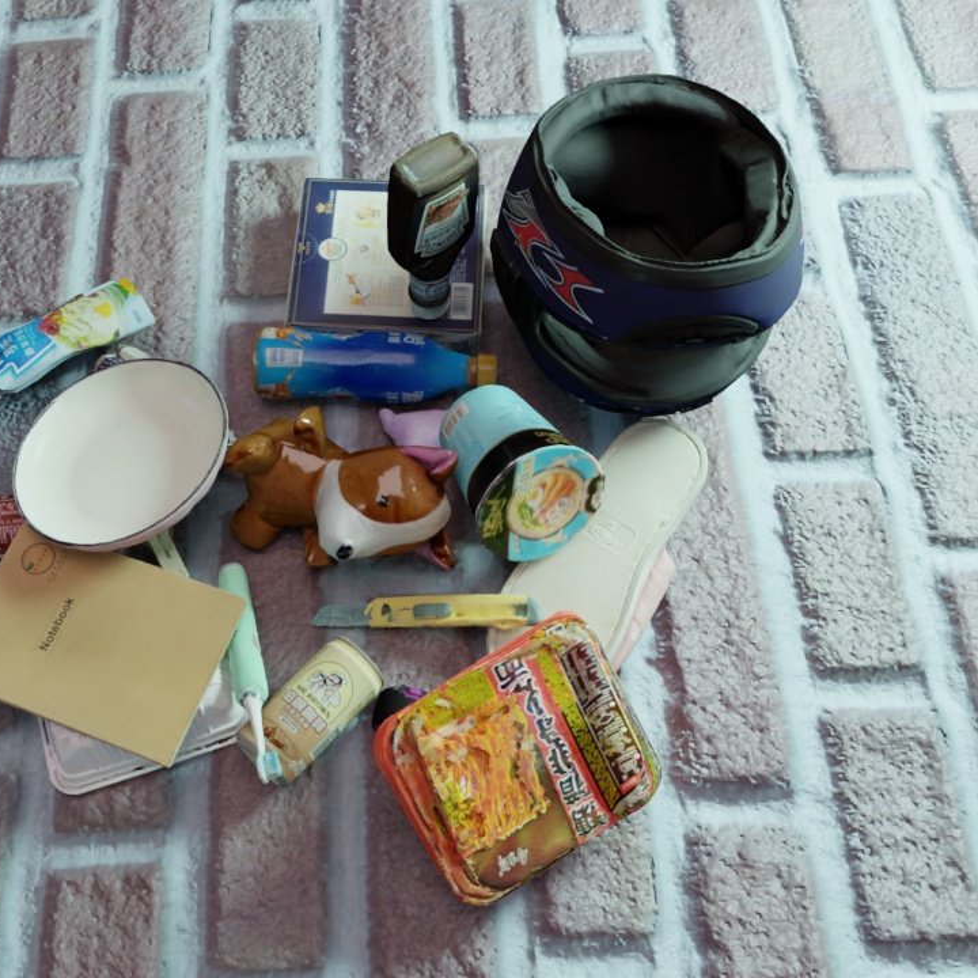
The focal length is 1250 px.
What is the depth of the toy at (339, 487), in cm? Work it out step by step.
Endpoints: (222, 468), (454, 468)
True size: about 19.2 cm
Apparent size = 454 - 222 = 232 px
Depth = focal length * true size / apparent size = 1250 * 19.2 / 232 = 103.4 cm
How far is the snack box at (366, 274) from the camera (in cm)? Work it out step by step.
Endpoints: (293, 247), (484, 277)
True size: about 18.5 cm
Apparent size = sqrt((484 - 293)^2 + (277 - 247)^2) = 193 px
Depth = focal length * true size / apparent size = 1250 * 18.5 / 193 = 119.8 cm
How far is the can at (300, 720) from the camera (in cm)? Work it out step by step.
Endpoints: (257, 774), (373, 662)
True size: about 12.7 cm
Apparent size = sqrt((373 - 257)^2 + (774 - 662)^2) = 161 px
Depth = focal length * true size / apparent size = 1250 * 12.7 / 161 = 98.6 cm
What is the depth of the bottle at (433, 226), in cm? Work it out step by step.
Endpoints: (435, 137), (428, 320)
True size: about 15.5 cm
Apparent size = sqrt((435 - 428)^2 + (320 - 137)^2) = 183 px
Depth = focal length * true size / apparent size = 1250 * 15.5 / 183 = 105.9 cm
